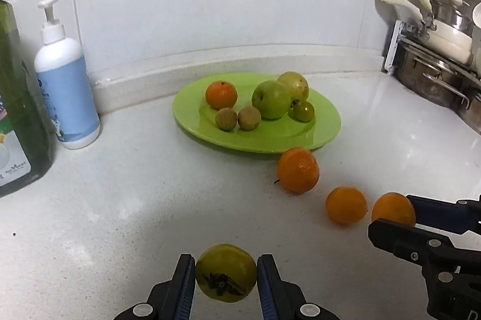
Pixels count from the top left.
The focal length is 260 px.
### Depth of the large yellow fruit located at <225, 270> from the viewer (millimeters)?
Roughly 112 millimeters.

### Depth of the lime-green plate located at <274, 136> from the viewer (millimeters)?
Roughly 295 millimeters.

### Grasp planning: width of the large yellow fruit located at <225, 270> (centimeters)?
It measures about 3 centimeters.

